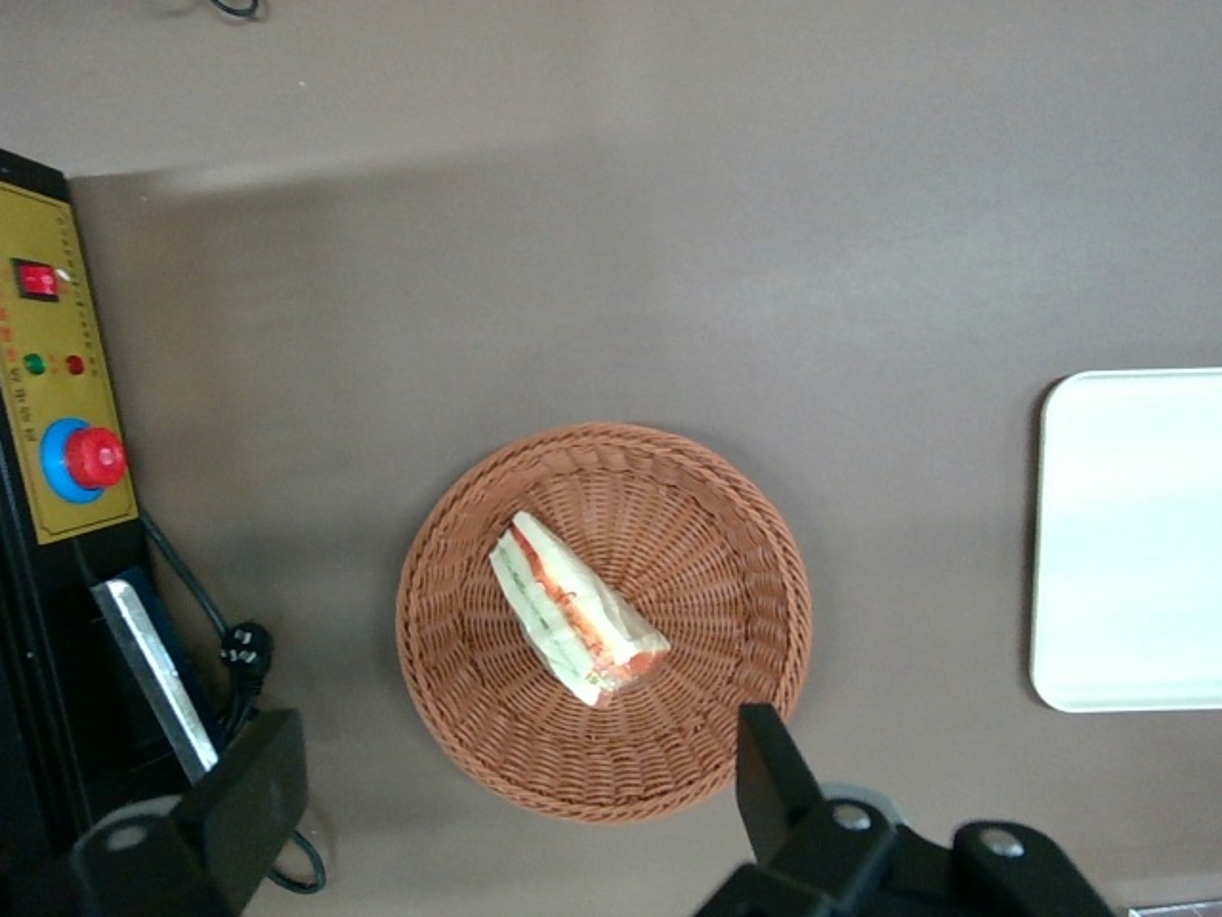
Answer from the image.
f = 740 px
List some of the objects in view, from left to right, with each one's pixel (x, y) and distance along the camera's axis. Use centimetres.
1. black yellow control box: [81, 740]; 47.4 cm
2. wrapped sandwich: [583, 631]; 46.8 cm
3. brown wicker basket: [663, 518]; 55.2 cm
4. white tray: [1127, 595]; 57.0 cm

